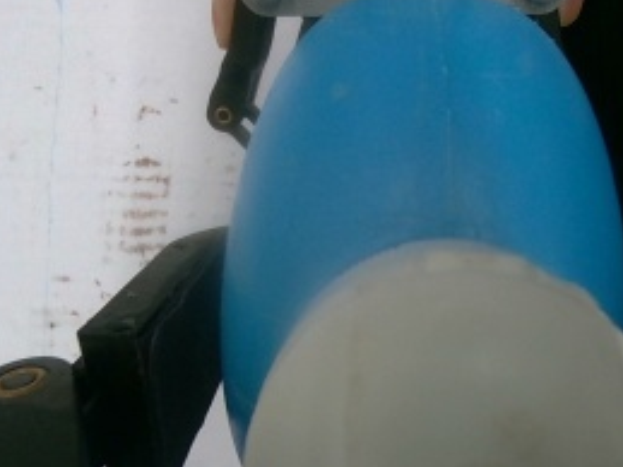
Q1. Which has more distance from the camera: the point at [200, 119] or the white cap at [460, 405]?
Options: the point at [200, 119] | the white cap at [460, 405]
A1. the point at [200, 119]

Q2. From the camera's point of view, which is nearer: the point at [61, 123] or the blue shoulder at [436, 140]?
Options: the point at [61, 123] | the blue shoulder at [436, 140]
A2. the blue shoulder at [436, 140]

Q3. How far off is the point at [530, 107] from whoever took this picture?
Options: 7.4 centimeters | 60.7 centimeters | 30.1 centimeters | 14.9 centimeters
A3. 7.4 centimeters

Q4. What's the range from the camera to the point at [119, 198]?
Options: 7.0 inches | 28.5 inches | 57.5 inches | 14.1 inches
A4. 14.1 inches

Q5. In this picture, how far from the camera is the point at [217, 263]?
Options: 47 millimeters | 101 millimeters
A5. 101 millimeters

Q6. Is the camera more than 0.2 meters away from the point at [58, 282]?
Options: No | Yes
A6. Yes

